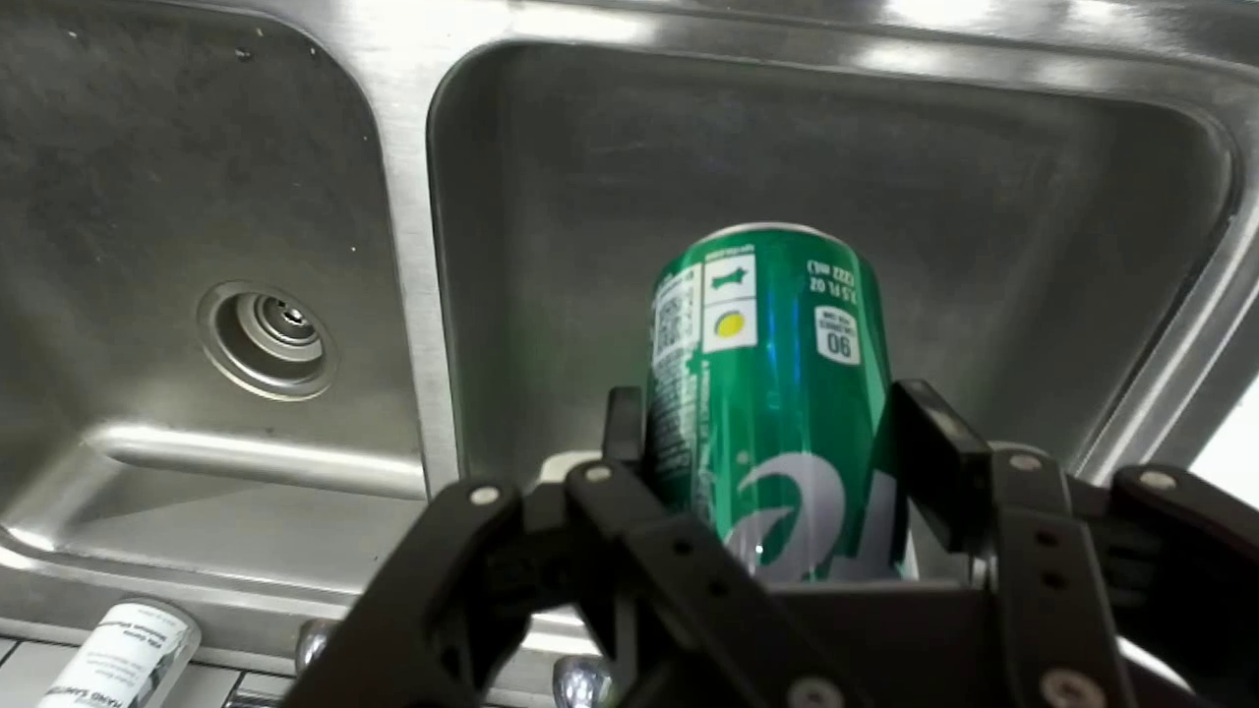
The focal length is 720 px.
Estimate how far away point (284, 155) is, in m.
0.48
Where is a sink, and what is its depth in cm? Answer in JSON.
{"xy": [413, 225], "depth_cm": 35.2}
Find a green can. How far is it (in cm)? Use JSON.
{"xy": [772, 335], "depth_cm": 14.5}
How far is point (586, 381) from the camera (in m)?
0.56
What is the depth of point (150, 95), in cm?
46.2
